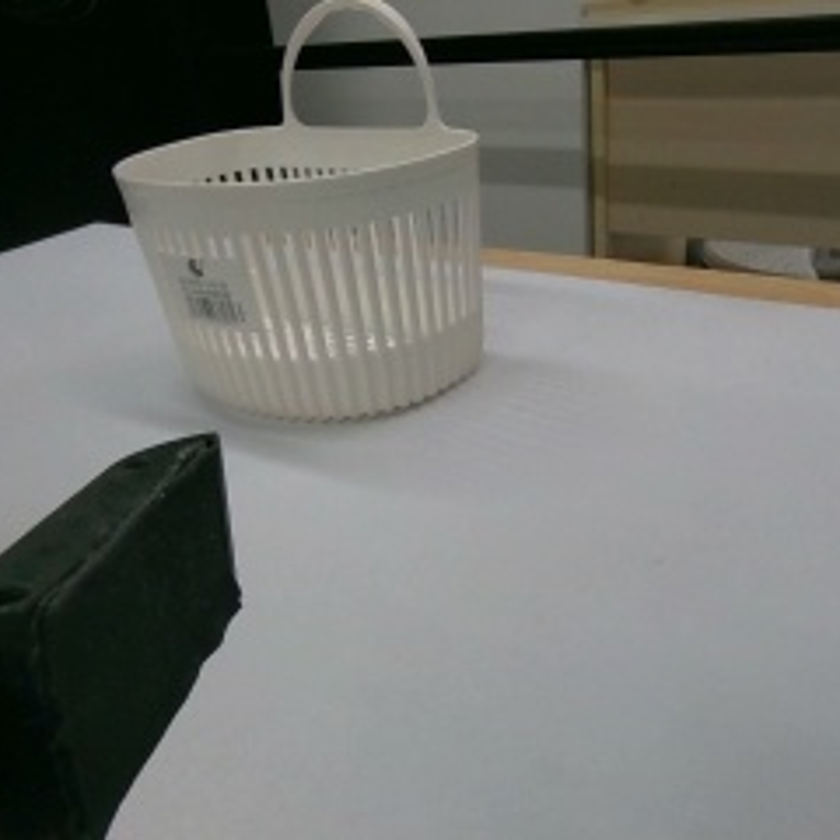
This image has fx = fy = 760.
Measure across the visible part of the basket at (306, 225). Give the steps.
Physical span ≈ 13.7 cm
Opposite edges: (156, 279), (475, 165)
Apparent span = √((475 - 156)² + (279 - 165)²) = 339 px
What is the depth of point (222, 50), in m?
1.43
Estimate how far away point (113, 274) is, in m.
0.53
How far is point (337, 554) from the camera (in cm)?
24.2
